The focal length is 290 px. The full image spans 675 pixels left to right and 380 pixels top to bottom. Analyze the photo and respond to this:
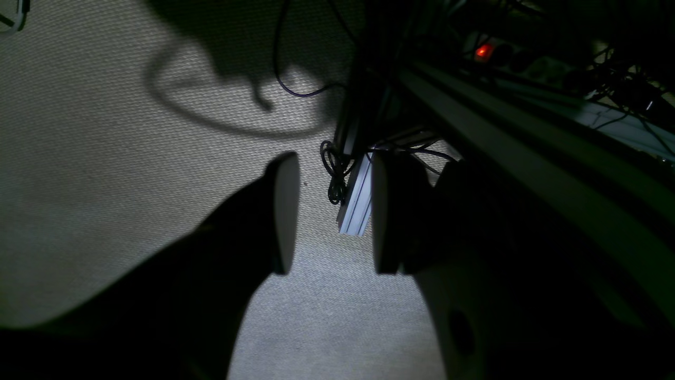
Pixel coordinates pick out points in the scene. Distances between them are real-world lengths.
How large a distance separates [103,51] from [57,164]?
1.000 feet

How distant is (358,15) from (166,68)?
0.388 metres

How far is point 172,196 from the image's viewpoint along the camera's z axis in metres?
0.697

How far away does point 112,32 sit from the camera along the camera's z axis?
53.0cm

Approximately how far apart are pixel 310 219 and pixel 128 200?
44.8 cm

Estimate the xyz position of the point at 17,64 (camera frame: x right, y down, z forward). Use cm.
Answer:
(-64.3, -25.4, 54.9)

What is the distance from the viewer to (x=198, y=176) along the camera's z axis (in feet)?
2.210

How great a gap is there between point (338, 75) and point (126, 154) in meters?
0.509

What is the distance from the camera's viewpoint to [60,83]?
568 mm

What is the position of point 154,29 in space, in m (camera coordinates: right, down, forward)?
(-0.352, -0.305, 0.529)

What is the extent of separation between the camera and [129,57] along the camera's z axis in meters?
0.550

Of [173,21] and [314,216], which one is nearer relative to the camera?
[173,21]

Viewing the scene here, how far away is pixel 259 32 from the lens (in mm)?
536

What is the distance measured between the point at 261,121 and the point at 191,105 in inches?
5.72

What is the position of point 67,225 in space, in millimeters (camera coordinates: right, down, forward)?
(-713, 83, 729)

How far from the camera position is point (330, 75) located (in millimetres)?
576

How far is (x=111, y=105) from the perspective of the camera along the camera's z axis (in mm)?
592

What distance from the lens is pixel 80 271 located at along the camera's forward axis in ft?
2.636

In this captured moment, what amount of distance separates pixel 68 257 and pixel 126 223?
22.9cm
